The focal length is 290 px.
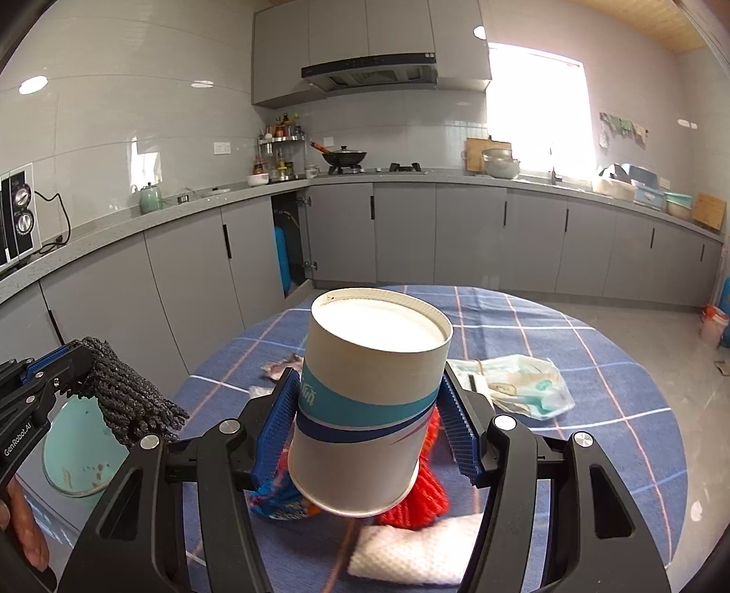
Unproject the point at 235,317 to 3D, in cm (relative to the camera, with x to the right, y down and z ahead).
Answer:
(-57.5, 9.2, 118.0)

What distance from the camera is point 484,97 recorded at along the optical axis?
5.404ft

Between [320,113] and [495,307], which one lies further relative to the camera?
[320,113]

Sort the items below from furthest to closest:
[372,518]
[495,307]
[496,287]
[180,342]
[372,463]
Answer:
[496,287]
[180,342]
[495,307]
[372,518]
[372,463]

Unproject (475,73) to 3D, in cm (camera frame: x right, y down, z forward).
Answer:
(71.9, -144.2, 133.4)

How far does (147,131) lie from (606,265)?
2.894 metres

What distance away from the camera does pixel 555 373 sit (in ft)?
0.729

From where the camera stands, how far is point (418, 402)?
0.091m

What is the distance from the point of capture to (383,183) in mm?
1612

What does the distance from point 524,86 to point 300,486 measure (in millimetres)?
2566

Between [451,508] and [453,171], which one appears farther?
[453,171]

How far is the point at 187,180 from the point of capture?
53.47 inches

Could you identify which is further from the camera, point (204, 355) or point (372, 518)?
point (204, 355)

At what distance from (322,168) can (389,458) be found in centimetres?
233.3

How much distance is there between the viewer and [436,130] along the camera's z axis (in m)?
1.855

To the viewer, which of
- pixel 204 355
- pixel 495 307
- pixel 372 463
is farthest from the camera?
pixel 204 355

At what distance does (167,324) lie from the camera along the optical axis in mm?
797

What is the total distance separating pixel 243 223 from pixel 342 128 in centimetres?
136.0

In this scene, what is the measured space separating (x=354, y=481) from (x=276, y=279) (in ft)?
4.885

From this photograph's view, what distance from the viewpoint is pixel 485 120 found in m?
1.726

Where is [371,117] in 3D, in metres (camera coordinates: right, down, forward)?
(0.051, -1.395, 1.923)

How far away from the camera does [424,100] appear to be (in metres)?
1.778

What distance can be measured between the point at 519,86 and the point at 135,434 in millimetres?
2586
